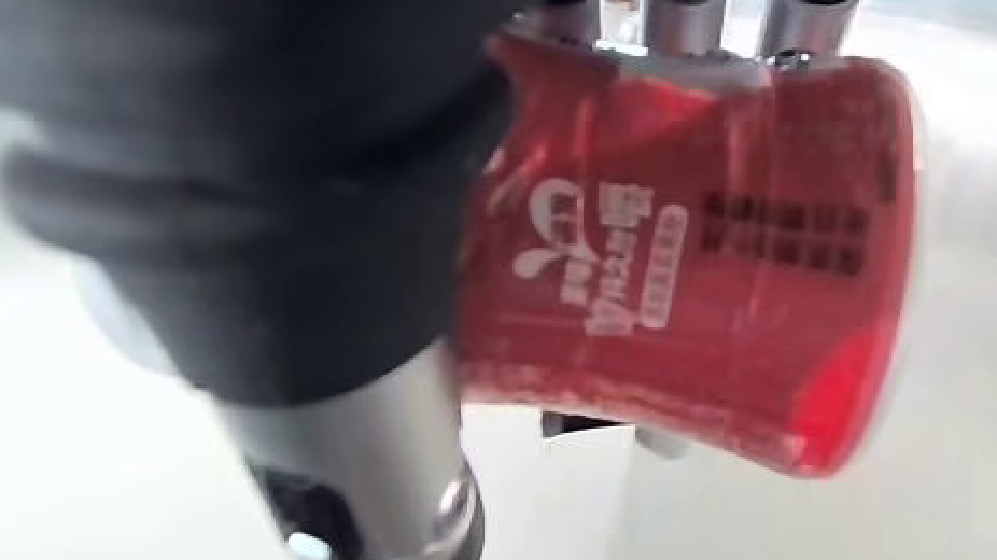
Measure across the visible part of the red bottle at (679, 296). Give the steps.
Actual size ≈ 5.3 cm
Edges: (659, 425), (717, 62)
Size in the image = √((717 − 659)² + (425 − 62)²) = 368 px
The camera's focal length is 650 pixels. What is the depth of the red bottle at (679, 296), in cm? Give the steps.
Distance from the camera = focal length × actual size / size in the image = 650 × 5.3 / 368 = 9.4 cm
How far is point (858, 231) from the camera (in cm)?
8.6
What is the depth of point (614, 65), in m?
0.096
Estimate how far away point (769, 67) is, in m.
0.097
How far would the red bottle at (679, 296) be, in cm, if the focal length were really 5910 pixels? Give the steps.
Distance from the camera = focal length × actual size / size in the image = 5910 × 5.3 / 368 = 85.1 cm
